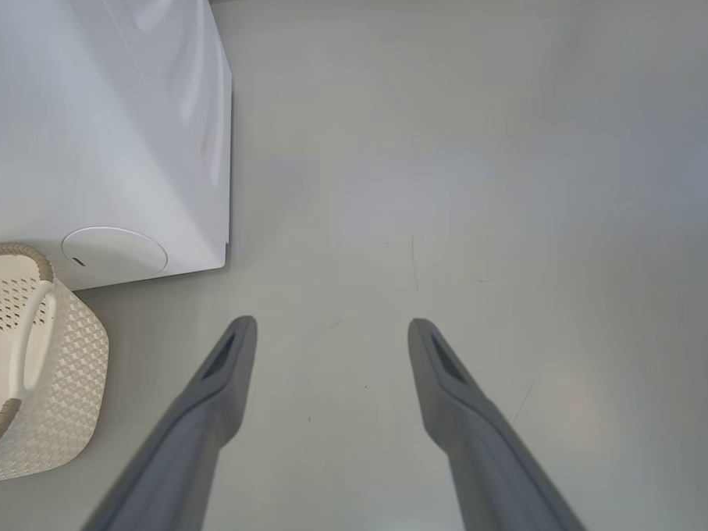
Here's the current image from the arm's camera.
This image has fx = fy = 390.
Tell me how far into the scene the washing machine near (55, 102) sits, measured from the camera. Estimated at 10.0 in.
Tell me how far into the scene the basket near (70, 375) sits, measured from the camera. Estimated at 13.4 in.
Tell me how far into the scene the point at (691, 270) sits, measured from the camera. Estimated at 17.7 in.
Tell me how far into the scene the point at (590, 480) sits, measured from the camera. Estimated at 13.8 in.
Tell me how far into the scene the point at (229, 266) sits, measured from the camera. Estimated at 19.4 in.
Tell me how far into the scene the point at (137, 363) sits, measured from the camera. Estimated at 17.0 in.
